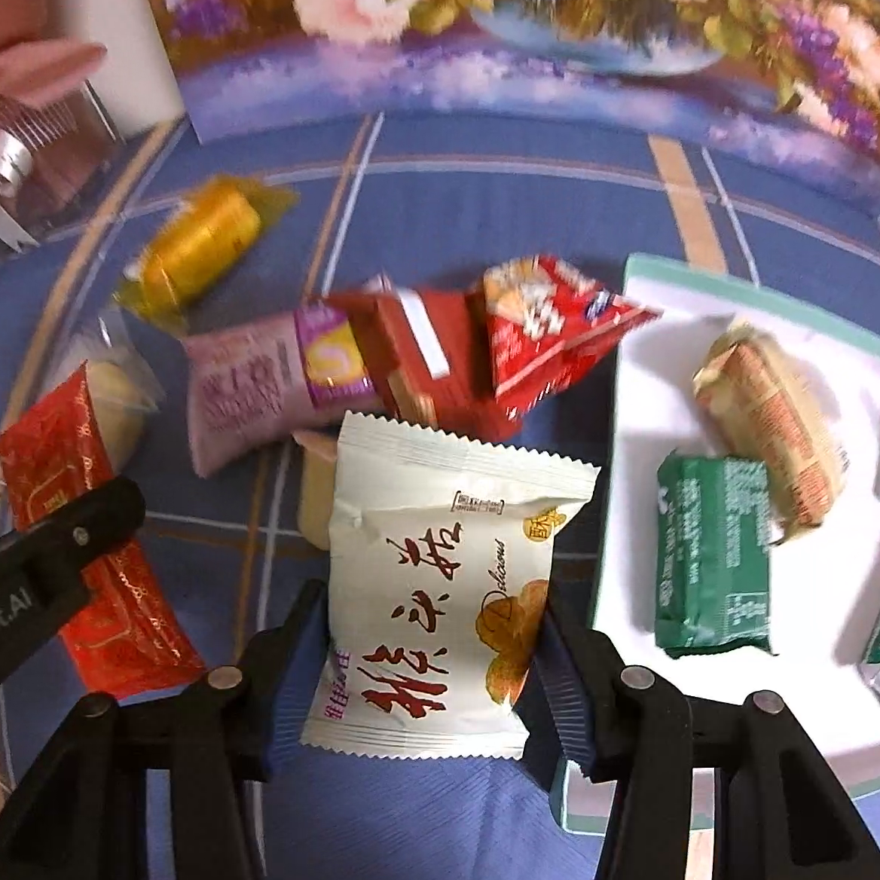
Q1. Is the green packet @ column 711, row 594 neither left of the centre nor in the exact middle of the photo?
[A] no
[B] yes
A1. B

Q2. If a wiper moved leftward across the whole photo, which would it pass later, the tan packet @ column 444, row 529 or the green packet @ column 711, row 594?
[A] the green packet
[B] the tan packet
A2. B

